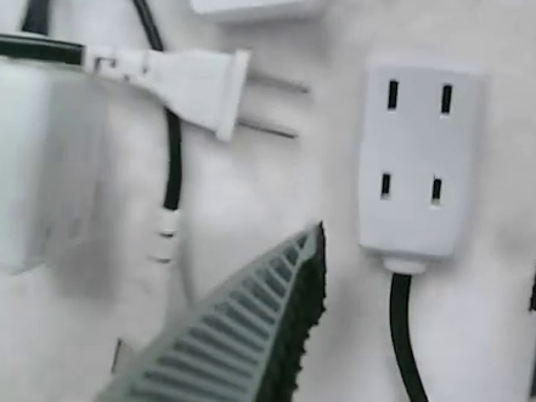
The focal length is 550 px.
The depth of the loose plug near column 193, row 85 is 12.9 cm.
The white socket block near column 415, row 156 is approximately 2.8 cm in width.
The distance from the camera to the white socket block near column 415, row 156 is 13.4 cm.
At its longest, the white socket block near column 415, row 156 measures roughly 4.9 cm.
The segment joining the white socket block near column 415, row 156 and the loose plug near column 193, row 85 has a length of 5.5 cm.
